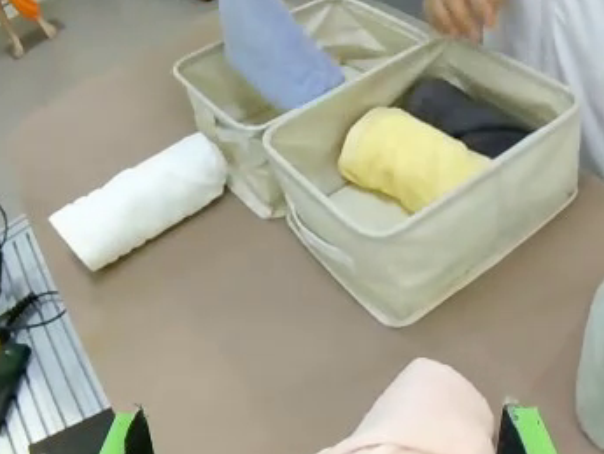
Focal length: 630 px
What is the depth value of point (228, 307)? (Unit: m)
0.692 m.
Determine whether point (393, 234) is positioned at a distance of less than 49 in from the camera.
Yes.
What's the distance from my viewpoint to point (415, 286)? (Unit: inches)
23.1 in.
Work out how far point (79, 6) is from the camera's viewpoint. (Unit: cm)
377.6 cm.
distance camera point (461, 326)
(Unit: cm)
60.8 cm.
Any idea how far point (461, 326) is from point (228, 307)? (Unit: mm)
253 mm.
